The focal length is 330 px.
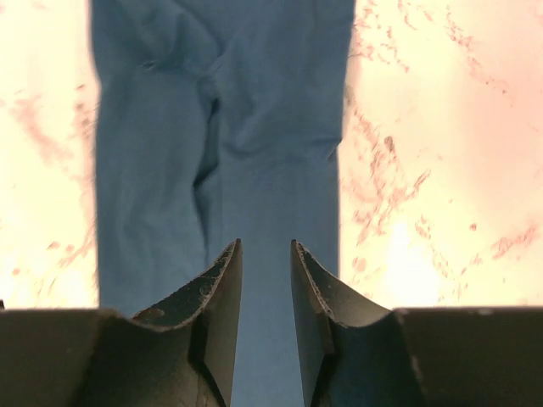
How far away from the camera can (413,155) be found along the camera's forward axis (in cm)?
27.6

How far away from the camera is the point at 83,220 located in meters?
0.348

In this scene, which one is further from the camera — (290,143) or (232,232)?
(232,232)

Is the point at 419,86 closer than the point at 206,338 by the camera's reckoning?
No

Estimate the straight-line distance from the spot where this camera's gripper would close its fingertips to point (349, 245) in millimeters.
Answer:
161

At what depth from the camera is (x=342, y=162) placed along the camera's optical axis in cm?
28.8

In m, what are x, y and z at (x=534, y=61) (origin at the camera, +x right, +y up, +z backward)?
(0.204, 0.110, -0.253)

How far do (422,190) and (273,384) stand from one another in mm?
224

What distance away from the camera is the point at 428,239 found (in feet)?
0.910

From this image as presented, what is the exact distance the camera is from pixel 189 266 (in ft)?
1.060

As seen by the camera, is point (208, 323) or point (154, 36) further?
point (154, 36)

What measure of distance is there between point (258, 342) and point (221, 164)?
172 mm

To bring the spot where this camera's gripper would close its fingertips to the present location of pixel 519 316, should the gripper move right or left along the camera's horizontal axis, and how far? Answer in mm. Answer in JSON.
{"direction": "right", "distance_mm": 27}

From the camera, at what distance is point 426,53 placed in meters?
0.269

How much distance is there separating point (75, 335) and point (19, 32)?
448 mm

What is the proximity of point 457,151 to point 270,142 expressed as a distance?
15.4 centimetres

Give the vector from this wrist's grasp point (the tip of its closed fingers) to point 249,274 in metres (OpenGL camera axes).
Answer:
(-0.017, -0.045, -0.161)

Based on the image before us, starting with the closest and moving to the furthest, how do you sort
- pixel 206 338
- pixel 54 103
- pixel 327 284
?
pixel 206 338 → pixel 327 284 → pixel 54 103

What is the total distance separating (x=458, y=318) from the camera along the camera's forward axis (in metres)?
0.033

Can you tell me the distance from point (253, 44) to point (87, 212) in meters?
0.239

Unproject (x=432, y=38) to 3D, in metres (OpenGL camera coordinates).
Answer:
(0.132, 0.135, -0.267)

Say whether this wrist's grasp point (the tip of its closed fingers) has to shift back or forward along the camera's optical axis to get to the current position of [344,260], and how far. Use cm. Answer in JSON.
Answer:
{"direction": "forward", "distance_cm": 14.4}

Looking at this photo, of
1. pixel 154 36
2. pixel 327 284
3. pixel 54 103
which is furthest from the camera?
pixel 54 103

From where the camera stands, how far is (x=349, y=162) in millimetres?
287

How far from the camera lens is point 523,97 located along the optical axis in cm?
25.6

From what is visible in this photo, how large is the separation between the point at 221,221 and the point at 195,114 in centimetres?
10.1

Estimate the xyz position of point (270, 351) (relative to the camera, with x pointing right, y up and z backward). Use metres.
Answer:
(0.001, -0.139, -0.313)
